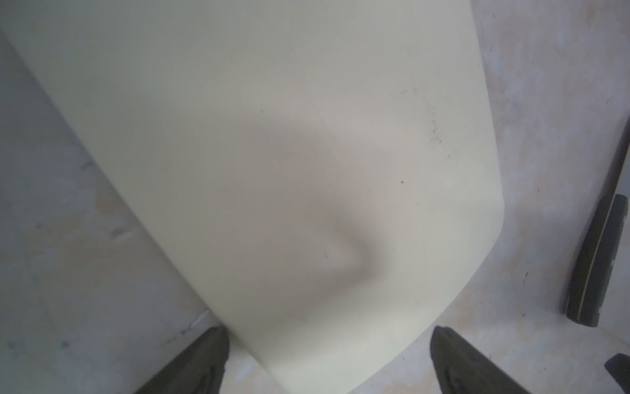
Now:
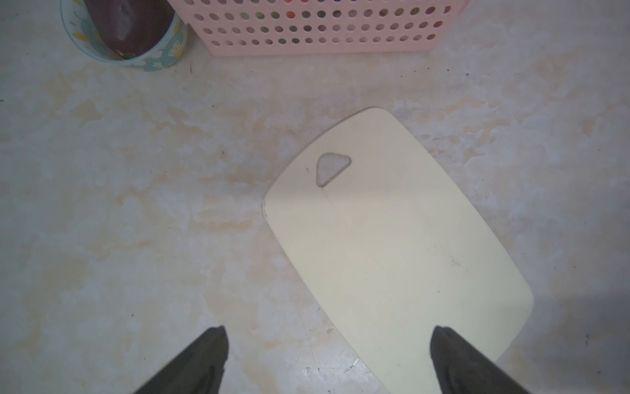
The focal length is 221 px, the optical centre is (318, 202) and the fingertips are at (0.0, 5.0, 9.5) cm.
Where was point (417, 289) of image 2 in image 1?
[375, 170]
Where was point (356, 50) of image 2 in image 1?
out of view
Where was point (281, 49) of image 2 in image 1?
out of view
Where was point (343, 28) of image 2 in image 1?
out of view
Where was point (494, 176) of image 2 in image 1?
[507, 19]
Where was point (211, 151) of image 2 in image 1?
out of view
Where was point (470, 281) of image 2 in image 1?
[448, 177]
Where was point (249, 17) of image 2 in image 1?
out of view
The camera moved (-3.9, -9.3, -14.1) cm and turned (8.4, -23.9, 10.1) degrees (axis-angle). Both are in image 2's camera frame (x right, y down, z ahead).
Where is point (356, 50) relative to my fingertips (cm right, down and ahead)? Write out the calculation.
Same point in image 1: out of view, so can't triangulate
Estimated depth: about 24.9 cm
Right of the camera: about 4.2 cm
Down from the camera: about -16.1 cm
Offset = (right, down, depth) - fingertips = (4.2, -16.1, 24.9) - (0.0, 5.0, 9.5) = (4.2, -21.1, 15.4) cm
Between the fingers? no
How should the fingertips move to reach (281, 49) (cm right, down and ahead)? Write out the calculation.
Same point in image 1: out of view, so can't triangulate
Estimated depth: about 24.7 cm
Right of the camera: about -4.3 cm
Down from the camera: about -16.1 cm
Offset = (right, down, depth) - fingertips = (-4.3, -16.1, 24.7) - (0.0, 5.0, 9.5) = (-4.3, -21.1, 15.2) cm
Between the fingers? no
